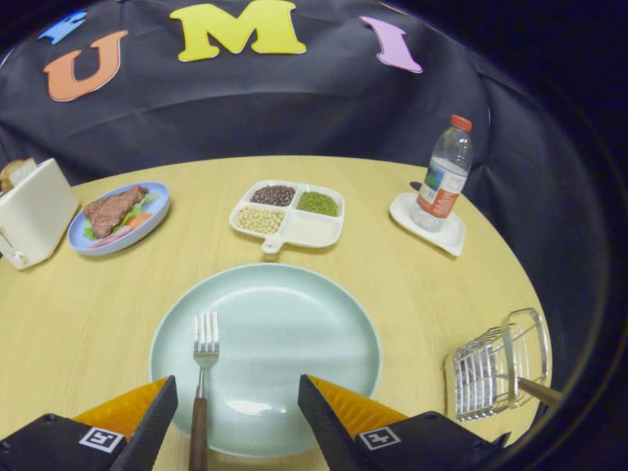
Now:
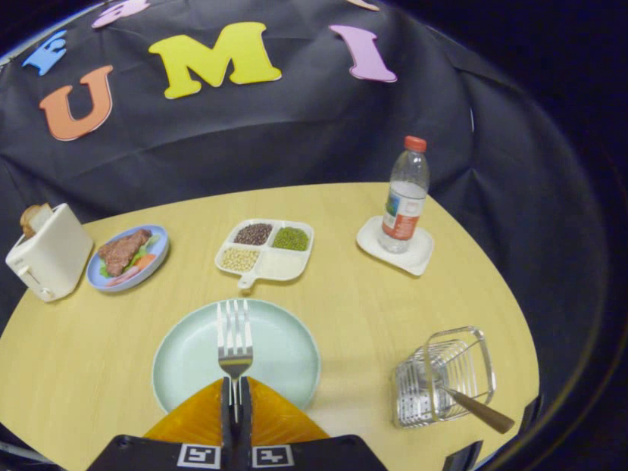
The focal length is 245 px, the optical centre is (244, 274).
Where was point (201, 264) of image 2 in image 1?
[210, 225]
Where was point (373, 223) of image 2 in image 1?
[403, 199]
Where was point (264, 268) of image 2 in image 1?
[290, 232]
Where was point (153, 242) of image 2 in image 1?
[150, 200]
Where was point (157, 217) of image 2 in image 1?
[157, 176]
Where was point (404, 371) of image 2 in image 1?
[461, 355]
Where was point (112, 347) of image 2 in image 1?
[93, 325]
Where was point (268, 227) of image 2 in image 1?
[290, 190]
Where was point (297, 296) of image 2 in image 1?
[332, 266]
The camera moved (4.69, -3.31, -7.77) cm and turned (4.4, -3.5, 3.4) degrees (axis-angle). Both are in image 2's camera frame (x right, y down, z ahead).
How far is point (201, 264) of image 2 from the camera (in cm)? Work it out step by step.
Same point in image 1: (210, 225)
Lens distortion: too large to triangulate
Estimated depth ~ 44.7 cm
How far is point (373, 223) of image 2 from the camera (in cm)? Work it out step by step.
Same point in image 1: (403, 199)
Lens distortion: too large to triangulate
Estimated depth ~ 43.7 cm
